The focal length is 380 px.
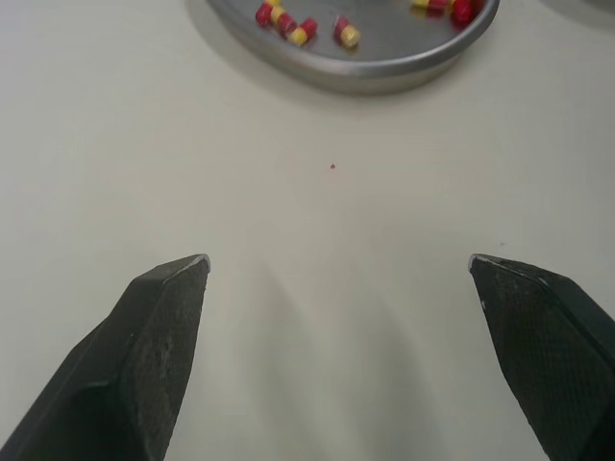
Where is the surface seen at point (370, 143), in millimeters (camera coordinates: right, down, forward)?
(28, -40, 174)

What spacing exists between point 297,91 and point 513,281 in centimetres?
14.0

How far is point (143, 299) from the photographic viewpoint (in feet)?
0.23

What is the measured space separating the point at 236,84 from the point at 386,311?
132 millimetres

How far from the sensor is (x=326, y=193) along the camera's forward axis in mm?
165

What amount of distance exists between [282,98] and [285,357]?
0.12m

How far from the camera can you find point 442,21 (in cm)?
18.9

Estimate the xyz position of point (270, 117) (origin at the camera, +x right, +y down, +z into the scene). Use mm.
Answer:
(-19, -55, 182)

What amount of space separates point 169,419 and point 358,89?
0.15m

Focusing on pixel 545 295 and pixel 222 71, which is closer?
pixel 545 295

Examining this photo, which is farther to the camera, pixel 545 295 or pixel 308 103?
pixel 308 103

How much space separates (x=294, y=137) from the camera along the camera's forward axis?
177mm

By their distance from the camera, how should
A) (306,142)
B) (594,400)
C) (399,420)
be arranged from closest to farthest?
(594,400) → (399,420) → (306,142)

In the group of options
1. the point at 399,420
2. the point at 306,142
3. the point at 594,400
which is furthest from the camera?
the point at 306,142

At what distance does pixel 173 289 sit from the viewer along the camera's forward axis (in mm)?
77

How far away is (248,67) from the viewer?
0.20m

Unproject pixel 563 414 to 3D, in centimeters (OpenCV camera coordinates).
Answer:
(4.5, 3.3, 6.7)

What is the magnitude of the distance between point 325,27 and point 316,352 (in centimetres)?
16.5

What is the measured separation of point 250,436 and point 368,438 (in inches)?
1.58

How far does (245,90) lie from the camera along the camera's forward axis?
18.9 cm

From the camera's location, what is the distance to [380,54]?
0.19m

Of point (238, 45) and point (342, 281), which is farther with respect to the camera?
point (238, 45)

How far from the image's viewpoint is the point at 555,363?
6.9cm
